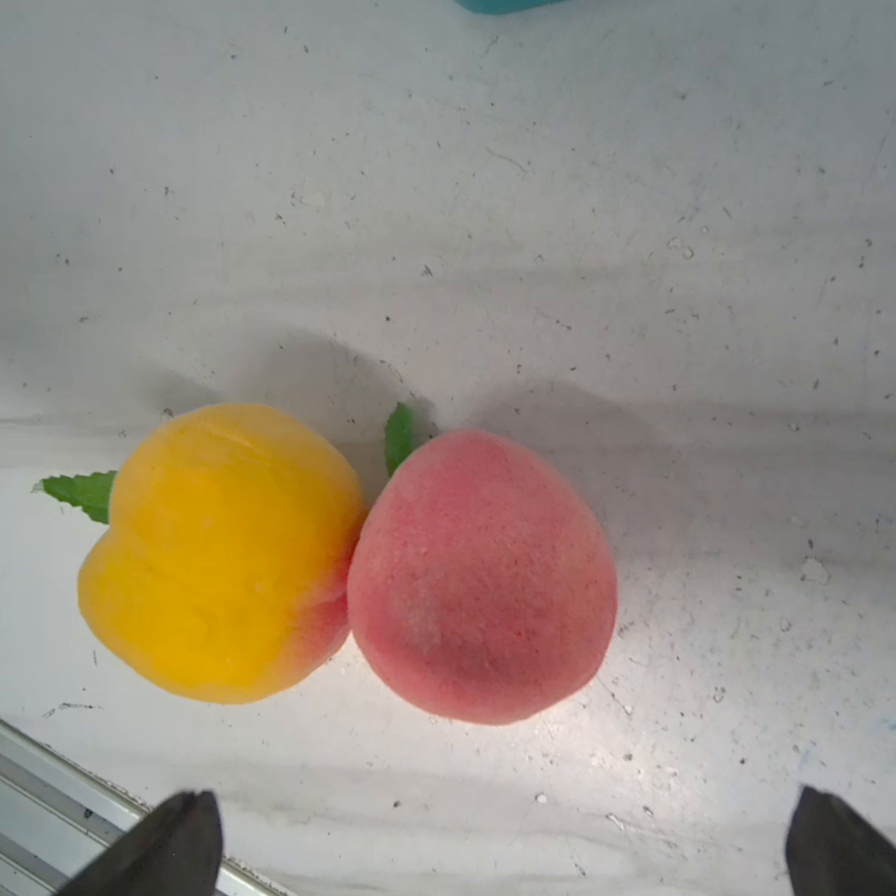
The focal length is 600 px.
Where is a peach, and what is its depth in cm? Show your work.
Pixel: (483, 569)
Edges: (364, 524), (607, 645)
Apparent span = √((607 − 364)² + (645 − 524)²) = 271 px
Real span ≈ 6.9 cm
Depth = focal length × real span ÷ apparent span = 600 × 6.9 ÷ 271 = 15.3 cm
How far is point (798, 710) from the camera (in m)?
0.192
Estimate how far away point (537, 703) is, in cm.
15.0
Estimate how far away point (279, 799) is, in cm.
22.5
